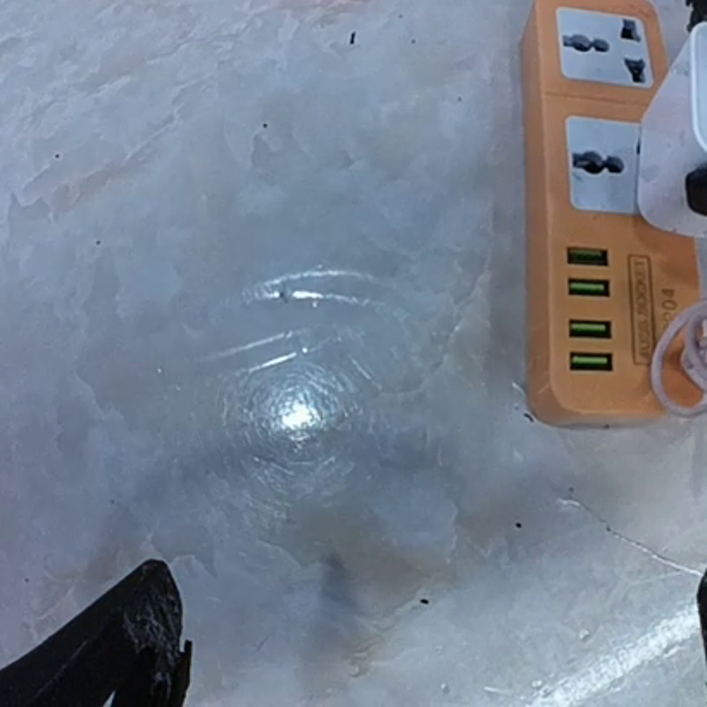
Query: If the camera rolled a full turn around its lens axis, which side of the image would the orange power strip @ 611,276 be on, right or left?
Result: Right.
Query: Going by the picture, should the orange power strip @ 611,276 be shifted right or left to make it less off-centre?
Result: Left.
